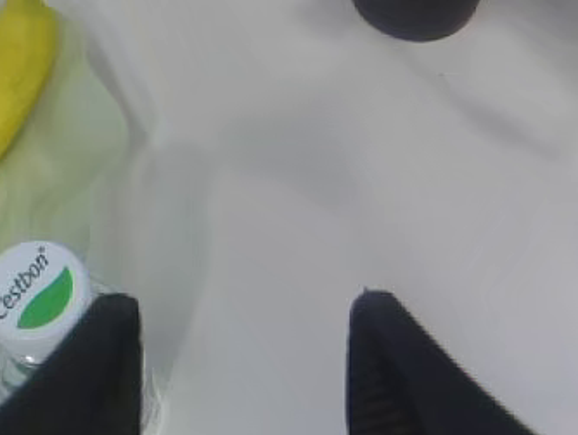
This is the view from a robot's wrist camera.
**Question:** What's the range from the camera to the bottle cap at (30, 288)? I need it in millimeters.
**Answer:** Around 245 mm.

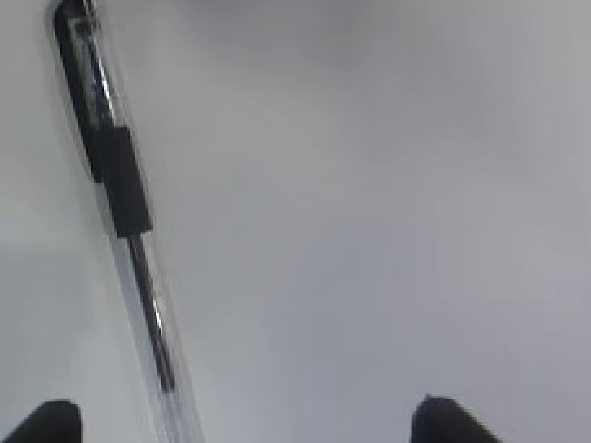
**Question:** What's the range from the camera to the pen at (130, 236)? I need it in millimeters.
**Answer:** Around 218 mm.

